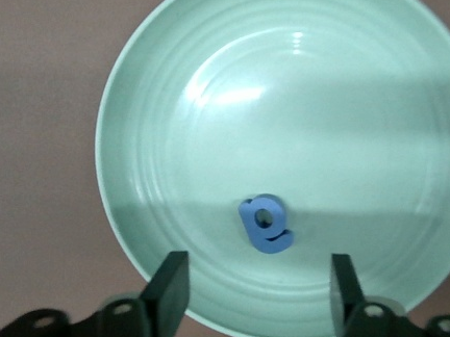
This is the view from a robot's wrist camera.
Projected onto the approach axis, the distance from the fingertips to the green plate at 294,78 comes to 6.3 cm.
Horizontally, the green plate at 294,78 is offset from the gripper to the right.
